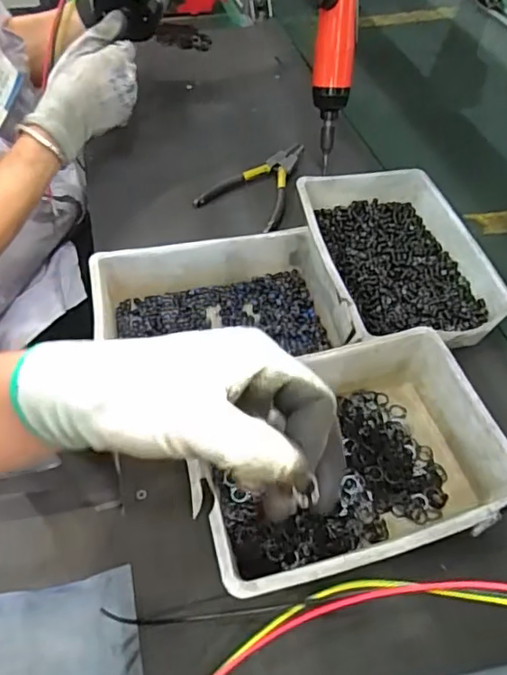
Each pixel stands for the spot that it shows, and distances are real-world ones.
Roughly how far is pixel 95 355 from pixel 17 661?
32.4 centimetres

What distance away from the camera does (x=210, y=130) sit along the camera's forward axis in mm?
706

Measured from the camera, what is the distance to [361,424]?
43.7 centimetres

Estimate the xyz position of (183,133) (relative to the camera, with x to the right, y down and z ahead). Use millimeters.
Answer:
(-92, -268, 705)

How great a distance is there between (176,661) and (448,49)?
95.6 cm

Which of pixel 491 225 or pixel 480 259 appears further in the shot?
pixel 491 225

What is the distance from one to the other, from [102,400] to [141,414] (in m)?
0.022

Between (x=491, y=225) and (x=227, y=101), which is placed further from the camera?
(x=227, y=101)

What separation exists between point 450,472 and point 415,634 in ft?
0.376

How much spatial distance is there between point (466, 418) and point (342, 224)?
0.805 feet

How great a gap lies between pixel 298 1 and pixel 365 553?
945 mm

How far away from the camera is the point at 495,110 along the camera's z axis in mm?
797

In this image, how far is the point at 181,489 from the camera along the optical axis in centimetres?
41.0

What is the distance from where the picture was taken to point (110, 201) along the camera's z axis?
626 mm

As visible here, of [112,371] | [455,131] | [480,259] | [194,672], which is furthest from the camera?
[455,131]

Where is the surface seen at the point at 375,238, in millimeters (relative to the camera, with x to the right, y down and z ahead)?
(123, -102, 561)

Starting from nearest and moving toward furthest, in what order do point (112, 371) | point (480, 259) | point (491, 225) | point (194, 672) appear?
point (112, 371)
point (194, 672)
point (480, 259)
point (491, 225)

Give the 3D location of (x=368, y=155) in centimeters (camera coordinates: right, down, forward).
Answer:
(14.7, -23.5, 69.9)

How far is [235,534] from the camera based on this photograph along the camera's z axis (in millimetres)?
383

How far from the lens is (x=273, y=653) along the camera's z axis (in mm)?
354

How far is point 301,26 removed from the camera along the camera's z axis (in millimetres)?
901

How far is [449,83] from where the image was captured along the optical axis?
2.756 feet
